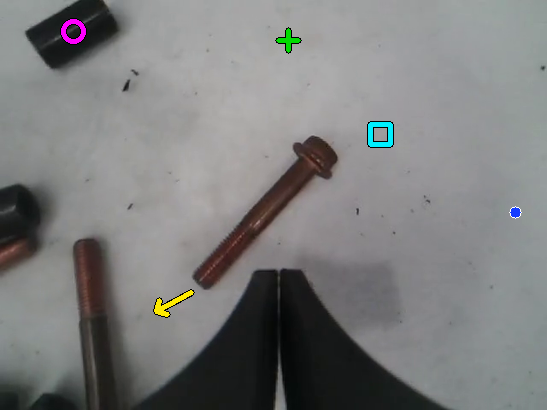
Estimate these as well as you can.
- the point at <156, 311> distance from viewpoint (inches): 7
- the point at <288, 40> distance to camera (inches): 8
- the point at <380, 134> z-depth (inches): 8
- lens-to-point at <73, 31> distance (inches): 7
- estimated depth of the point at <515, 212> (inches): 7
